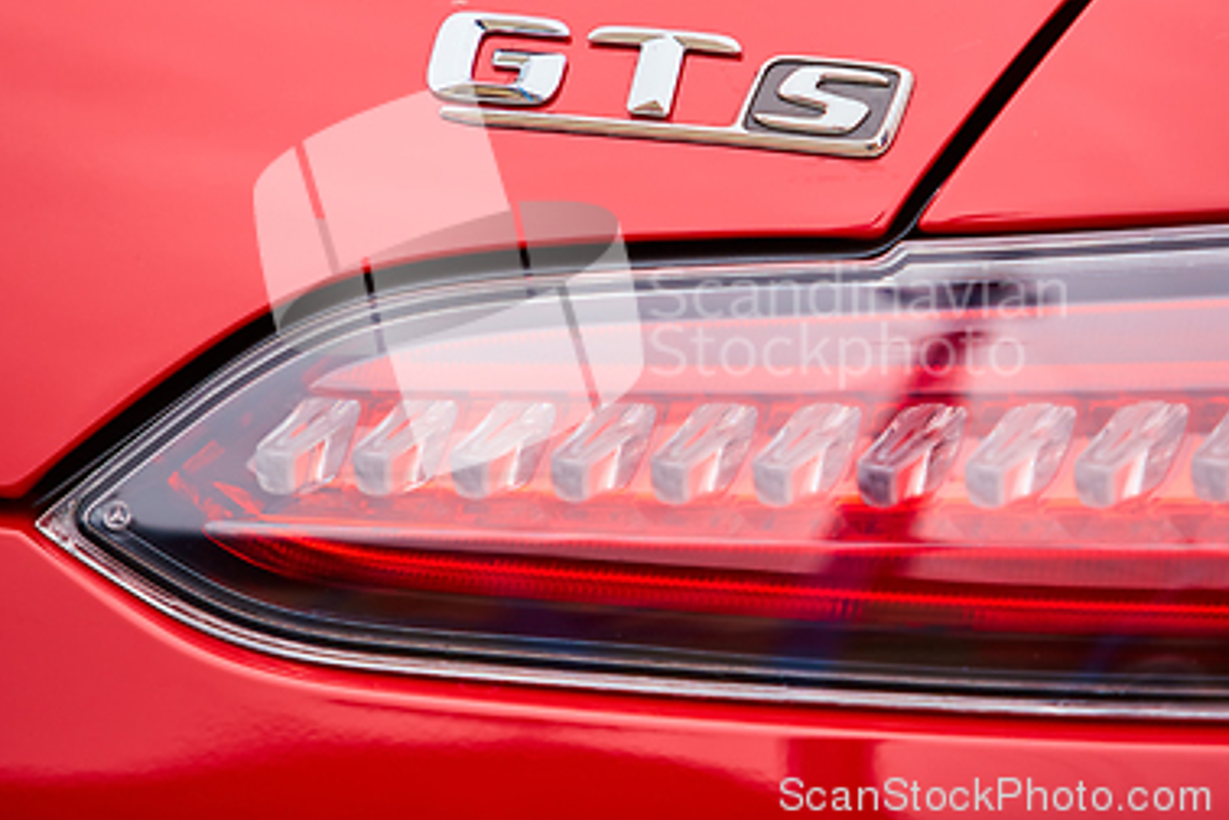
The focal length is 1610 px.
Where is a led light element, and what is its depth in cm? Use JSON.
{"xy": [1129, 453], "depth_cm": 46.8}
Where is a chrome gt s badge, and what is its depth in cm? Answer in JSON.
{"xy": [661, 56], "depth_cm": 49.8}
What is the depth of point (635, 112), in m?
0.496
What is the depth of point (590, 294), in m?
0.491
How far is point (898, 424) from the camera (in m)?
0.481
